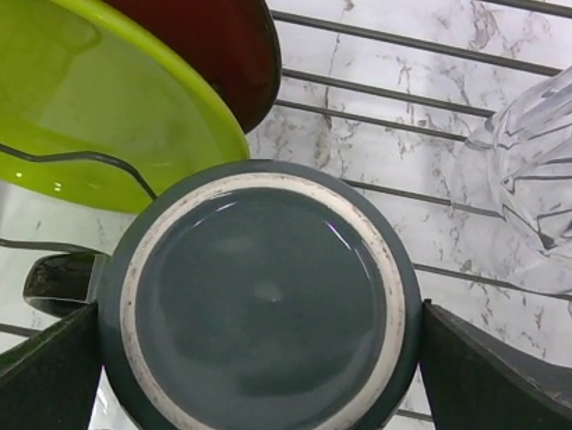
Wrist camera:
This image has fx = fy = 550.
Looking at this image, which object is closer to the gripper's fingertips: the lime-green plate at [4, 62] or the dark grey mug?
dark grey mug

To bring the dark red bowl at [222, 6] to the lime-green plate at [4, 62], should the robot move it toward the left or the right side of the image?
left

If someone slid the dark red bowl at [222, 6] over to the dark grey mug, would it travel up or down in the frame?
down

